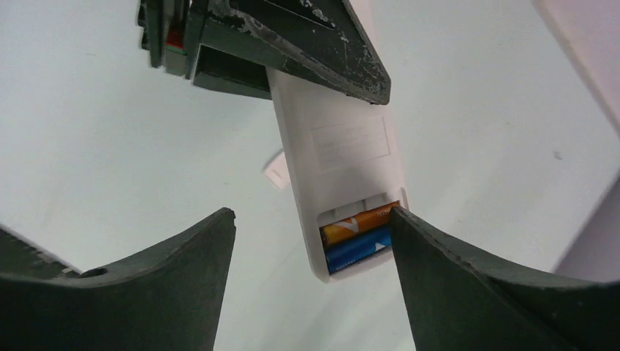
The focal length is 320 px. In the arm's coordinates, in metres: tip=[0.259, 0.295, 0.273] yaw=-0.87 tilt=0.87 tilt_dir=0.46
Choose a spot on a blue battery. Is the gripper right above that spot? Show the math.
Blue battery: at (358, 248)
Going straight down, the gripper lands at: (311, 212)
Offset right in the image: about 0.017 m
Offset up in the image: about -0.014 m
Image right, in the arm's axes = (cos(yaw), sin(yaw)) = (cos(-0.87), sin(-0.87)) = (0.645, -0.764)
Image up, in the arm's axes = (-sin(yaw), cos(yaw)) = (0.764, 0.645)
Move = offset right * image right + offset up * image up = 0.017 * (0.645, -0.764) + (-0.014) * (0.764, 0.645) = (0.000, -0.022) m
Goal = tip + move = (0.259, 0.295) + (0.000, -0.022) = (0.259, 0.273) m
Distance to move = sqrt(0.000^2 + (-0.022)^2) = 0.022 m
Lined up (within 0.02 m)? 0.022 >= 0.02, so no
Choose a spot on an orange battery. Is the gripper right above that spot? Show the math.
Orange battery: at (336, 232)
Going straight down, the gripper lands at: (311, 212)
Offset right in the image: about 0.006 m
Offset up in the image: about -0.007 m
Image right, in the arm's axes = (cos(yaw), sin(yaw)) = (cos(-0.87), sin(-0.87)) = (0.645, -0.764)
Image up, in the arm's axes = (-sin(yaw), cos(yaw)) = (0.764, 0.645)
Move = offset right * image right + offset up * image up = 0.006 * (0.645, -0.764) + (-0.007) * (0.764, 0.645) = (-0.001, -0.009) m
Goal = tip + move = (0.259, 0.295) + (-0.001, -0.009) = (0.258, 0.286) m
Distance to move = sqrt((-0.001)^2 + (-0.009)^2) = 0.009 m
Lined up (within 0.02 m)? 0.009 < 0.02, so yes
